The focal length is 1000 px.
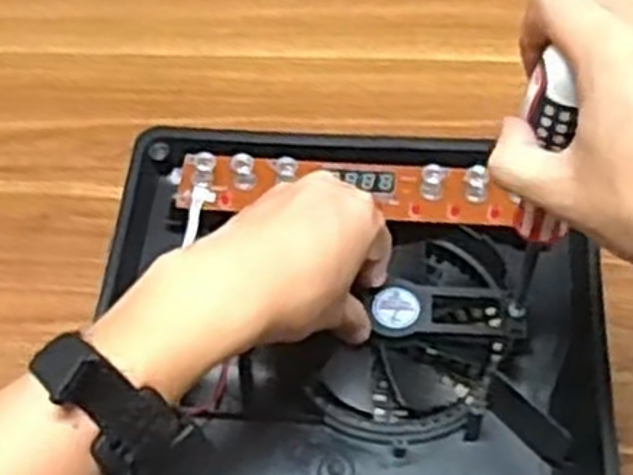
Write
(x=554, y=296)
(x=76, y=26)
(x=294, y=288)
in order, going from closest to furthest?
(x=294, y=288) → (x=554, y=296) → (x=76, y=26)

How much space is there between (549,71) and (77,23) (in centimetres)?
45.8

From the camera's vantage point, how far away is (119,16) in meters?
0.75

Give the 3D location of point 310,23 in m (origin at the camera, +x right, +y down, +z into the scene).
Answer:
(-0.005, -0.156, 0.741)

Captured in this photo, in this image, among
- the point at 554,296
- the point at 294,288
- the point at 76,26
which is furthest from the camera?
the point at 76,26

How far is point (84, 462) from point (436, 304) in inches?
9.40

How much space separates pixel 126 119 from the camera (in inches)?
27.34

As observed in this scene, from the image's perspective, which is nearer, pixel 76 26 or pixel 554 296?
pixel 554 296

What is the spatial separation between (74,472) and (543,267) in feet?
1.01

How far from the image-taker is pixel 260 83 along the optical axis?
0.71 metres

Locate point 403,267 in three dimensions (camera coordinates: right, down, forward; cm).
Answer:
(5.1, 1.8, 59.4)

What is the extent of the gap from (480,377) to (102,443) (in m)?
0.24

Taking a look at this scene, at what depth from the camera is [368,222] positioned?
47.5 cm

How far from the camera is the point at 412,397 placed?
0.54 meters

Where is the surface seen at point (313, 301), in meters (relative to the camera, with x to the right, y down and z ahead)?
(-0.001, 0.029, 0.446)

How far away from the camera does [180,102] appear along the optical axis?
0.70 metres

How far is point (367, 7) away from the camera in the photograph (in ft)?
2.46

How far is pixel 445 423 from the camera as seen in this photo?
0.53 meters

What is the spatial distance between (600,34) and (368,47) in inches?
14.84

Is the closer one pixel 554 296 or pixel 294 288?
pixel 294 288

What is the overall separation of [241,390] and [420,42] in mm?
316

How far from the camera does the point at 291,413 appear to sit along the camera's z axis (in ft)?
1.76
